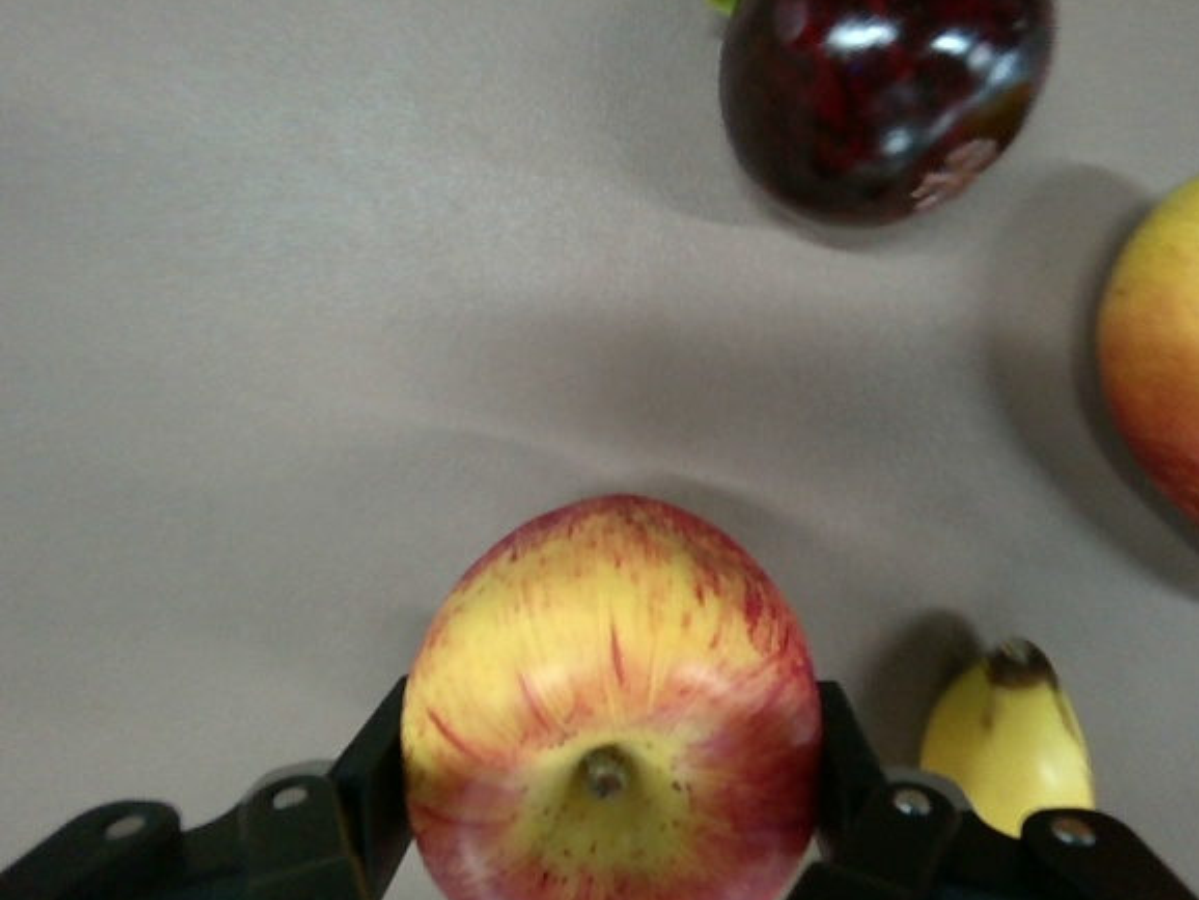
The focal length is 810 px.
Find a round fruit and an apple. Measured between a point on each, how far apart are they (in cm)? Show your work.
Round fruit: at (886, 61), depth ≈ 13.7 cm
Apple: at (610, 710), depth ≈ 12.3 cm
Difference in the image plane ≈ 11.6 cm
Depth difference = 13.7 − 12.3 = 1.4 cm
Distance = √(difference in the image plane² + depth difference²) = √(11.6² + 1.4²) = 11.7 cm
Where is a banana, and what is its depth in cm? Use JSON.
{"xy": [1002, 735], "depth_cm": 17.8}
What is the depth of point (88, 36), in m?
0.179
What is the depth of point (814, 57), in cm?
14.0
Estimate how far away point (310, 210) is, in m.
0.186
